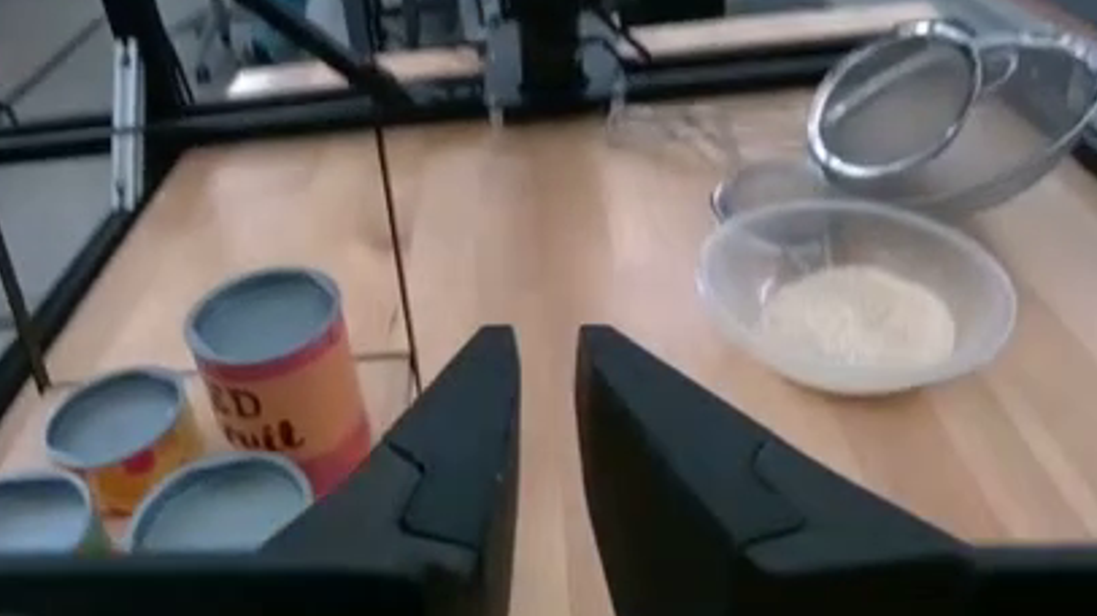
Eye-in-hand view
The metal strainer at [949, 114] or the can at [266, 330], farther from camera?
the metal strainer
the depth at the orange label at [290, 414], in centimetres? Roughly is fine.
34 cm
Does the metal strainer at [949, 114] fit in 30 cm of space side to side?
yes
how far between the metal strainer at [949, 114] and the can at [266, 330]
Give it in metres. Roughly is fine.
0.46 m
